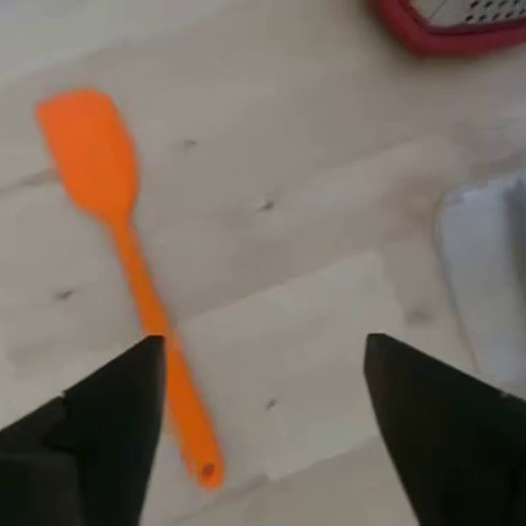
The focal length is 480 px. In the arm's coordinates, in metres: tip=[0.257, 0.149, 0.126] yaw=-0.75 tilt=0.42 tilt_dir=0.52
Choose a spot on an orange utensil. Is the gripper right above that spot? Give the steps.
Orange utensil: pixel (89, 145)
Spot straight below the gripper: (207, 320)
Gap right in the picture ≈ -0.057 m
Gap up in the picture ≈ 0.086 m
Picture right, in the arm's axes = (cos(yaw), sin(yaw)) = (cos(-0.75), sin(-0.75)) = (0.732, -0.682)
Picture up, in the arm's axes = (-sin(yaw), cos(yaw)) = (0.682, 0.732)
Move = gap right × picture right + gap up × picture up = -0.057 × (0.732, -0.682) + 0.086 × (0.682, 0.732) = (0.017, 0.102) m
Goal = tip + move = (0.257, 0.149) + (0.017, 0.102) = (0.274, 0.251) m
Distance to move = √(0.017² + 0.102²) = 0.103 m
Lined up (within 0.02 m)? 0.103 ≥ 0.02, so no
